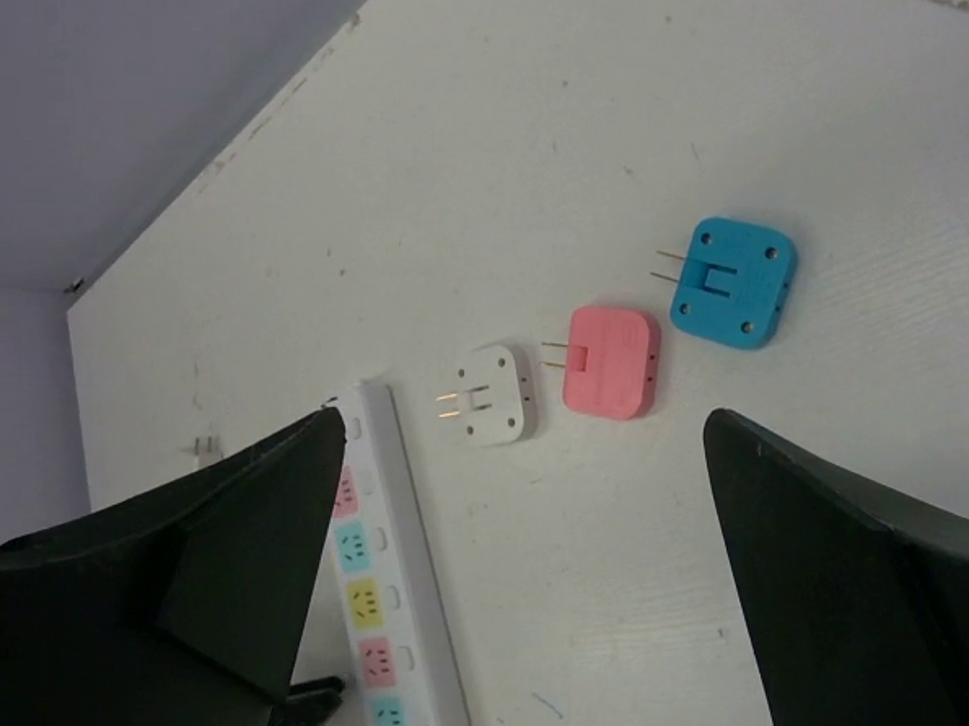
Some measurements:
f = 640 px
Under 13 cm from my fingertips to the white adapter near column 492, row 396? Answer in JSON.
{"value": false}
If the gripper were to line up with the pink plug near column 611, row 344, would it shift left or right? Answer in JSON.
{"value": "right"}
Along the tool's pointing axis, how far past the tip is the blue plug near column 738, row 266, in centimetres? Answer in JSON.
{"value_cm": 16}
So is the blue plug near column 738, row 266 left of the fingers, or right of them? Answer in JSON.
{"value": "right"}
